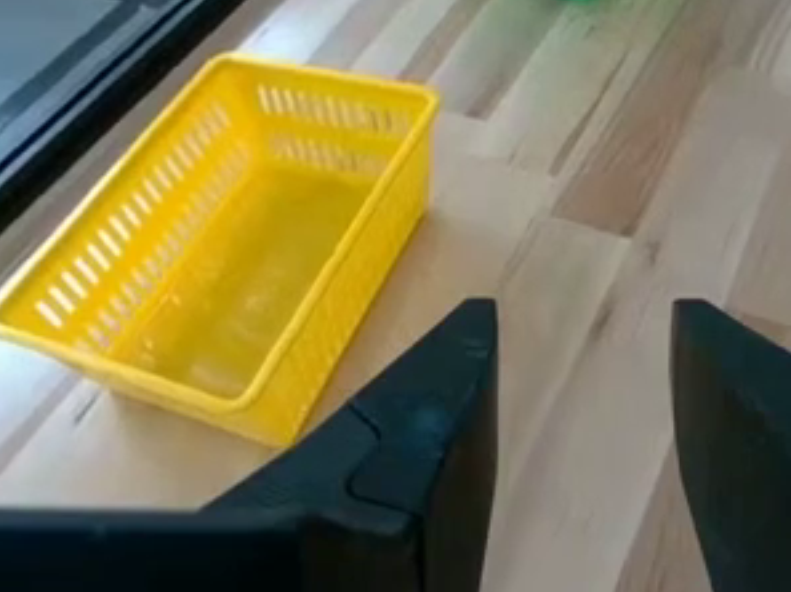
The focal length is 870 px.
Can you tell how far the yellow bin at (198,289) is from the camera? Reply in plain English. Along the camera's viewing axis, the yellow bin at (198,289) is 36.4 centimeters out.
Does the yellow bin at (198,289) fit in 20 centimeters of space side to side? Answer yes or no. Yes
